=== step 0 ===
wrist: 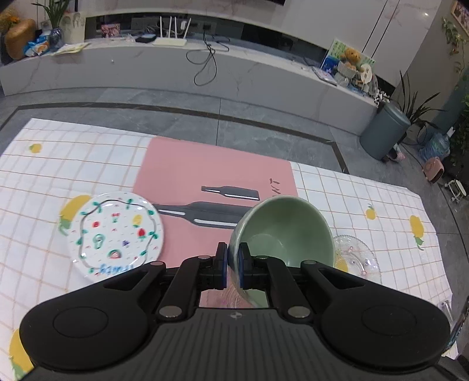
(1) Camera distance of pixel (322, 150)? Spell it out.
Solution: Forty-eight inches.
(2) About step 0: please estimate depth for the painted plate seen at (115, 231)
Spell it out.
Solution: Eleven inches.
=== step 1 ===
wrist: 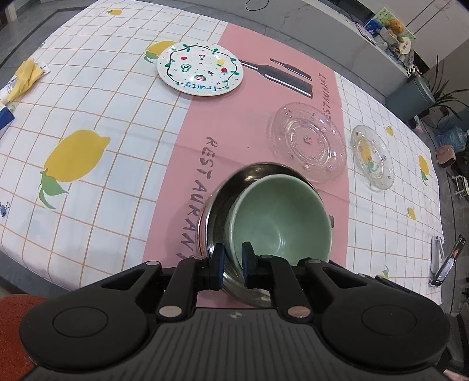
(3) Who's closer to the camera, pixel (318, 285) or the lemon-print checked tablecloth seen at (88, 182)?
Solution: Pixel (318, 285).
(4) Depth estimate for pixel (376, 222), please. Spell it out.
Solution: Fourteen inches.
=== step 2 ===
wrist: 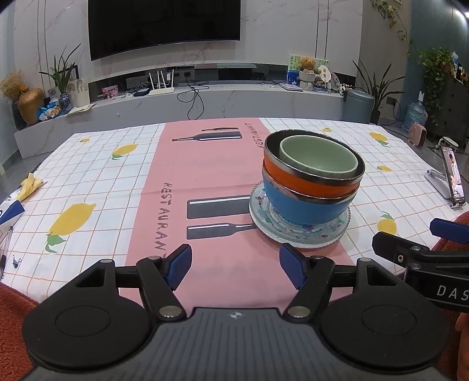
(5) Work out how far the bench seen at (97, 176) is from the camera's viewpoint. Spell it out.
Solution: Sixteen inches.
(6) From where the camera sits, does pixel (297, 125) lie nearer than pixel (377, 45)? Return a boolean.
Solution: True
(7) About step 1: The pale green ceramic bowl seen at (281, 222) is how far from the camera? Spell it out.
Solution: Eight inches.
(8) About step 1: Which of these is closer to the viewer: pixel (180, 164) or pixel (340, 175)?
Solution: Pixel (180, 164).
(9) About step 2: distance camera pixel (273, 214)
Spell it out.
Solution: Eleven inches.
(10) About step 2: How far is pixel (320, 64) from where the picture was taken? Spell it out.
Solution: Sixty-one inches.
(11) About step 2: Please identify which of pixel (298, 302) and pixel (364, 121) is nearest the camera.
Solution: Pixel (298, 302).
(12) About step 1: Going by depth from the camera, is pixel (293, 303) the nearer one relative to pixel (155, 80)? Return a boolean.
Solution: True
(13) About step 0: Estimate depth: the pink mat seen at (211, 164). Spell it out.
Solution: Sixteen inches.
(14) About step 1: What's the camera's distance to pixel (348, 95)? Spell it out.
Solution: Seventeen inches.
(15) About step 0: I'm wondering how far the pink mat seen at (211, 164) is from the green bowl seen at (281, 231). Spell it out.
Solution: Nine inches.
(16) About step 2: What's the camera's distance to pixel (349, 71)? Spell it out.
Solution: Sixty-four inches.
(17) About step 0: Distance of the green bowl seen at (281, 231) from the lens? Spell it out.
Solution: Eight inches.
